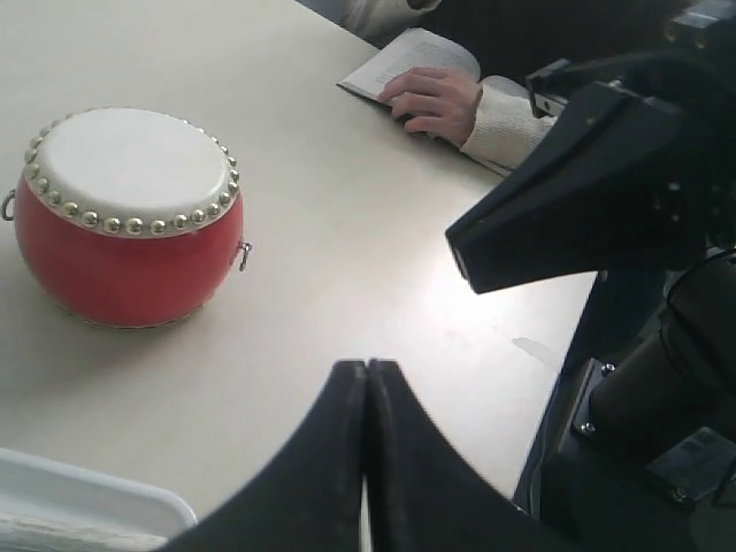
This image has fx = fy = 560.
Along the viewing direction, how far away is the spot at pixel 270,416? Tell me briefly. About 37 centimeters.
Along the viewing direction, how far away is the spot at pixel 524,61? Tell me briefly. About 84 centimeters.
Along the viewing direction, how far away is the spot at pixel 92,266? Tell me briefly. About 32 centimeters.
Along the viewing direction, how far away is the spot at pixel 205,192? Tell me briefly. About 34 centimeters.
